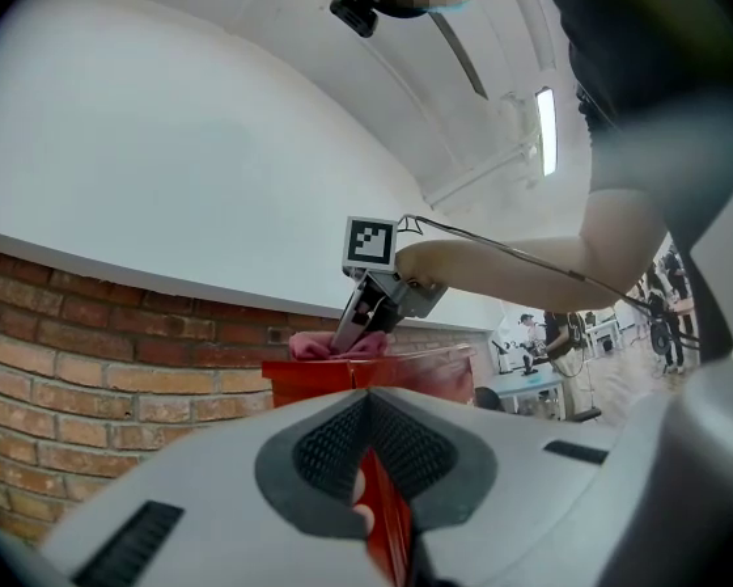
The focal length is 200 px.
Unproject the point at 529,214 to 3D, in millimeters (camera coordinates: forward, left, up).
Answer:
(2683, -2834, 1370)

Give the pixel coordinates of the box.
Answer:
[388, 532]

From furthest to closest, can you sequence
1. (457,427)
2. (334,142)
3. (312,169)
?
(334,142) → (312,169) → (457,427)

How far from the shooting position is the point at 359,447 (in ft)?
0.304

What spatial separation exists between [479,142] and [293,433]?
8.835ft

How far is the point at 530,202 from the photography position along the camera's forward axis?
243.3cm

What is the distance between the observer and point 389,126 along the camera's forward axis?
1500 mm

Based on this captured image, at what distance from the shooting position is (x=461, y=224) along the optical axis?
9.540 ft

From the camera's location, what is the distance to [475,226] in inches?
115.96

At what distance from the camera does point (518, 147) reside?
58.29 inches

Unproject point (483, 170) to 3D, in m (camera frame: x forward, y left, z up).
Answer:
(1.770, -1.303, 1.358)

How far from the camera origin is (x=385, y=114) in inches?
54.57

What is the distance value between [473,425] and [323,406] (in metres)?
0.068

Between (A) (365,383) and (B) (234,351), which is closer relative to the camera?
(A) (365,383)

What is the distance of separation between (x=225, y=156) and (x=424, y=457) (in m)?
0.658

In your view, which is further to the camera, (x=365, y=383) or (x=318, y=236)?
(x=318, y=236)

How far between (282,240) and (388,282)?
341 millimetres

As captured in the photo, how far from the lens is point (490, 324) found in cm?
265.9
